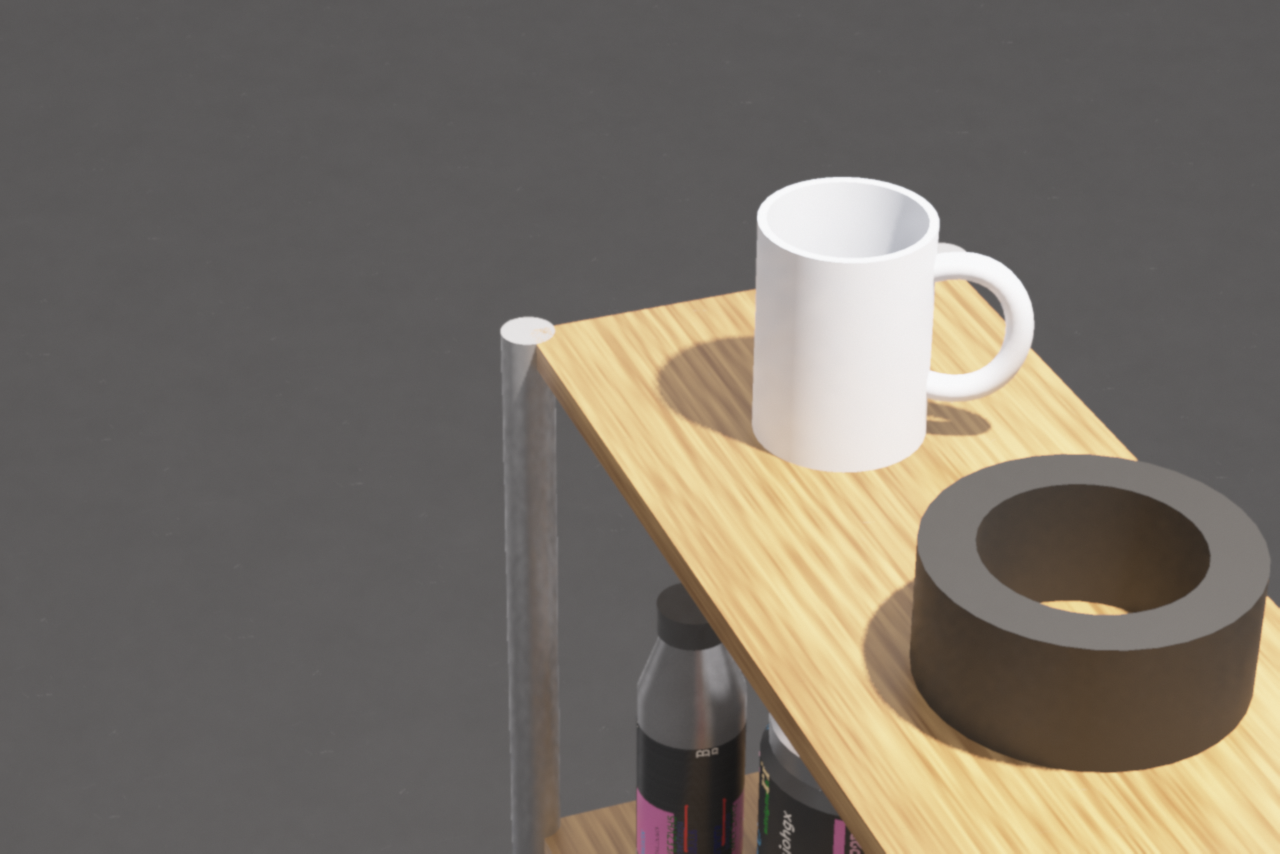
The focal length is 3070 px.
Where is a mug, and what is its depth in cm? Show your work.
Location: (860, 324)
Endpoints: (755, 322), (1032, 330)
Size in pixels = √((1032 − 755)² + (330 − 322)²) = 277 px
True size ≈ 10.0 cm
Distance from the camera = focal length × true size ÷ size in pixels = 3070 × 10.0 ÷ 277 = 110.8 cm
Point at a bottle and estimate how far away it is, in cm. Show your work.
Location: (689, 737)
Endpoints: (637, 718), (746, 718)
Size in pixels = 746 − 637 = 109 px
True size ≈ 4.5 cm
Distance from the camera = focal length × true size ÷ size in pixels = 3070 × 4.5 ÷ 109 = 126.7 cm
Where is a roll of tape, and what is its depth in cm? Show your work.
Location: (1085, 663)
Endpoints: (913, 594), (1261, 632)
Size in pixels = √((1261 − 913)² + (632 − 594)²) = 350 px
True size ≈ 11.1 cm
Distance from the camera = focal length × true size ÷ size in pixels = 3070 × 11.1 ÷ 350 = 97.4 cm
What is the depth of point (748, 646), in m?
1.033
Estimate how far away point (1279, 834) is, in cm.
95.0
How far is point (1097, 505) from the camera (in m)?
1.034
